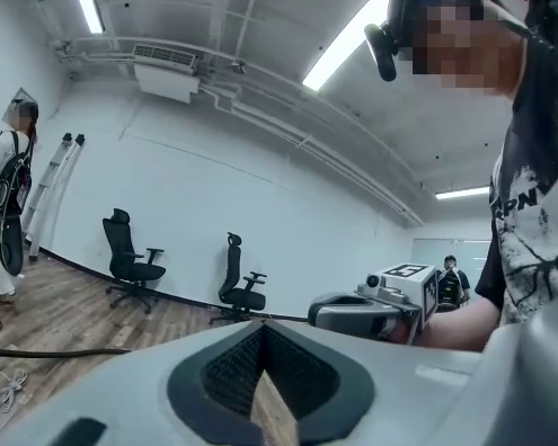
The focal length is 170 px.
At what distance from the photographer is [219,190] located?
2367 mm

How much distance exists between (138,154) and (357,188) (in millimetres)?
4027

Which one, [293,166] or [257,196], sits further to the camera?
[293,166]

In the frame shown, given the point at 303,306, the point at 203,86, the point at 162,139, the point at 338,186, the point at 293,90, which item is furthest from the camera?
the point at 338,186

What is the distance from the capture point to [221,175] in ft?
7.873

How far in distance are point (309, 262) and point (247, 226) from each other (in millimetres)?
1243

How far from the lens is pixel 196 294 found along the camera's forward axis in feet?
6.946

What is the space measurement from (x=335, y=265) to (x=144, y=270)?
3042mm

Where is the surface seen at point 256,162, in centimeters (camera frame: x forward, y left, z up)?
(263.7, 34.5, 96.5)

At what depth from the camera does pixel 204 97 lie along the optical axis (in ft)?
6.874

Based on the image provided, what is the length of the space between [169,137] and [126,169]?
0.778 m

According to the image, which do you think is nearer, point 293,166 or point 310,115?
point 310,115

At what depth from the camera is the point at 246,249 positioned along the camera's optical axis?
8.061 feet

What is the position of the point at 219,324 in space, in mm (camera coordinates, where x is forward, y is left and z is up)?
(1783, 715, -1251)

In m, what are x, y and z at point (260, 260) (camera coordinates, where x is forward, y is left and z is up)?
(2.533, 0.270, -0.575)

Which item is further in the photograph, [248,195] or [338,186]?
[338,186]

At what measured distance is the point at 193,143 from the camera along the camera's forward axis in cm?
225.4

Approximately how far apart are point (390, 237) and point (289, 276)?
293.9cm

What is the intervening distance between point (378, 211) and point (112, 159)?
5.153 m

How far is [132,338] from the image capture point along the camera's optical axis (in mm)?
928

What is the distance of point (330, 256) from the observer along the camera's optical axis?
10.105 feet

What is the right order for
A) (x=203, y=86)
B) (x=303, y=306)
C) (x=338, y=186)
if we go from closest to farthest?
(x=203, y=86) < (x=303, y=306) < (x=338, y=186)

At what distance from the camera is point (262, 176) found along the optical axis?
265.9cm
